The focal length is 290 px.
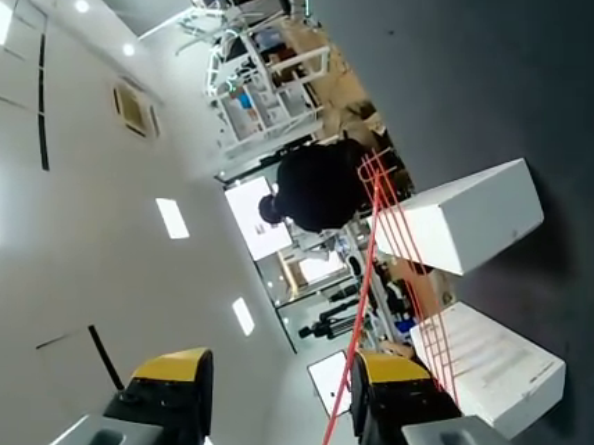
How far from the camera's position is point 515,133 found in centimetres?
20.1

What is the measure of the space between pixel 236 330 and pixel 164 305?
1.813 m

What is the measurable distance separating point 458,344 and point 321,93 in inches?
164.28

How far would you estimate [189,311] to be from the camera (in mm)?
3173

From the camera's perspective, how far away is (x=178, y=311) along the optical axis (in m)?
2.947

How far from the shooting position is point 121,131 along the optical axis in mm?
3069

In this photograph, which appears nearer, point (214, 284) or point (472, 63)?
point (472, 63)

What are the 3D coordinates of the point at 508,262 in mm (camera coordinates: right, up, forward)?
(254, -46, 281)

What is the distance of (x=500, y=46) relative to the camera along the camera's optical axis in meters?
0.164

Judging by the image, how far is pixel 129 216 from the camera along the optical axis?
271.6cm

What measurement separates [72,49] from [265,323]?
19.488 feet

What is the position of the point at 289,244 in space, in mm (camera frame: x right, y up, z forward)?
(-62, -180, 2377)

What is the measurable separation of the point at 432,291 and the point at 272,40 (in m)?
4.747

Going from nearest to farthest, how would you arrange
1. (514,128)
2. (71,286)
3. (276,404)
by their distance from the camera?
(514,128)
(71,286)
(276,404)

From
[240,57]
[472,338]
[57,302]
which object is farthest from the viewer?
[240,57]

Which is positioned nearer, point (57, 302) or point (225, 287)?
point (57, 302)

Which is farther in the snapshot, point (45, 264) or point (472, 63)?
point (45, 264)

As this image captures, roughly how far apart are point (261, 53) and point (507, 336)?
5.485 m

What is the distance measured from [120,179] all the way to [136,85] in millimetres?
2144

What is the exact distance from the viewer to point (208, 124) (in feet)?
15.476

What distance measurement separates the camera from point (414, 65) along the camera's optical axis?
31.1 cm

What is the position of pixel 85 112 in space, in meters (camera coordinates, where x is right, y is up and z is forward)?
(-2.238, 1.191, 2.359)

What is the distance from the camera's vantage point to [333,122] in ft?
13.865
